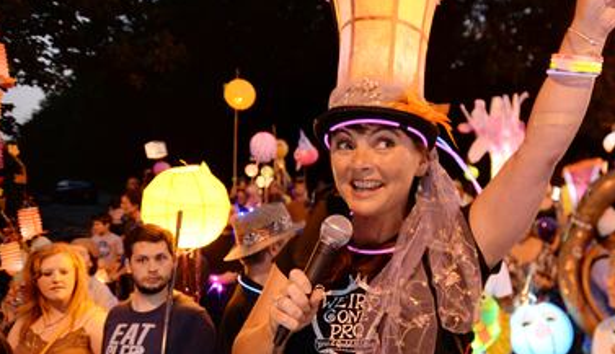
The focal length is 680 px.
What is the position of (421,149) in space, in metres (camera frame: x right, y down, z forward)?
(0.33, -0.08, 1.94)

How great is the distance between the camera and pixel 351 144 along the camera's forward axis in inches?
74.8

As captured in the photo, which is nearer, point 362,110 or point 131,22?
point 362,110

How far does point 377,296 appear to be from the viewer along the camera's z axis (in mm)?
1844

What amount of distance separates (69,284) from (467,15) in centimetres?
1611

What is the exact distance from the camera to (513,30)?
17656 millimetres

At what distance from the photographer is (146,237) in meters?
3.38

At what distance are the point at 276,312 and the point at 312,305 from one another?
84 mm

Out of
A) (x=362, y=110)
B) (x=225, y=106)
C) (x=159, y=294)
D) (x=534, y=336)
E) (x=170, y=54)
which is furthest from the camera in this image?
(x=225, y=106)

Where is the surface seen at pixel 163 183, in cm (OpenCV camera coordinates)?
(-87, 4, 427)

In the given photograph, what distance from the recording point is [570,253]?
168 inches

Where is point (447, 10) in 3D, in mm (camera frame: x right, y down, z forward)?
(3588, -4252, 17270)

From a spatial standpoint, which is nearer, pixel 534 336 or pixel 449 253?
pixel 449 253

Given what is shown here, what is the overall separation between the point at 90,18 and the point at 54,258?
34.4 feet

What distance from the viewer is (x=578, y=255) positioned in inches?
167

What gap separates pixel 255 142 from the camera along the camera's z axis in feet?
42.5

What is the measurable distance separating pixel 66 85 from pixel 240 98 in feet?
11.6

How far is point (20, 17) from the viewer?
1104cm

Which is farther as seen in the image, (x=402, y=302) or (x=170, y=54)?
(x=170, y=54)

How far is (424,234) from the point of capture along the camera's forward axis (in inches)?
73.4

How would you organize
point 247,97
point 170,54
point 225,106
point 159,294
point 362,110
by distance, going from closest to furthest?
point 362,110, point 159,294, point 247,97, point 170,54, point 225,106

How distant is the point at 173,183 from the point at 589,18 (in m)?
3.02

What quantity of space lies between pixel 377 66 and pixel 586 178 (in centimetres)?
575
